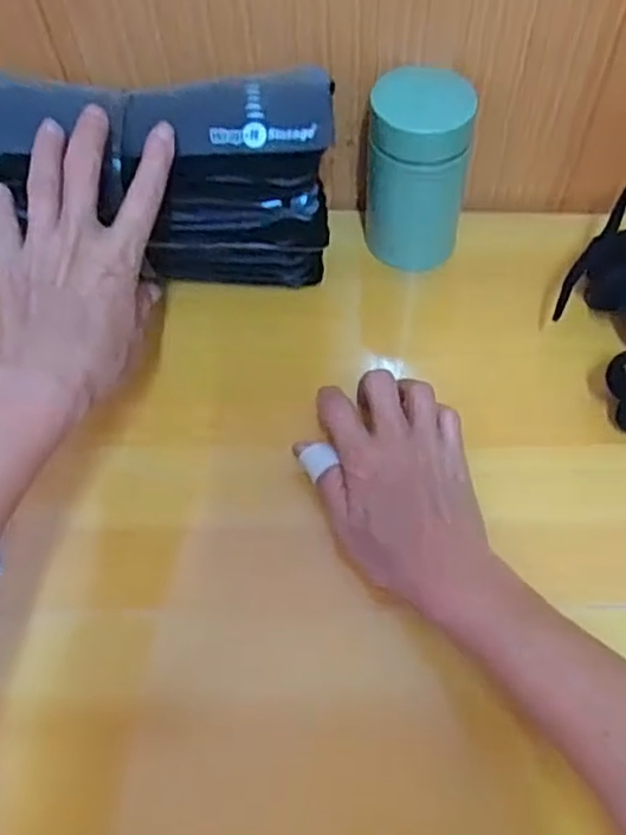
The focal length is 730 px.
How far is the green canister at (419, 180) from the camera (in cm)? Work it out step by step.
Edge pixels: (426, 66), (409, 271)
Actual span ≈ 13.5 cm
Apparent span = √((426 − 409)² + (271 − 66)²) = 206 px
Distance from the camera = focal length × actual span ÷ apparent span = 730 × 13.5 ÷ 206 = 47.8 cm
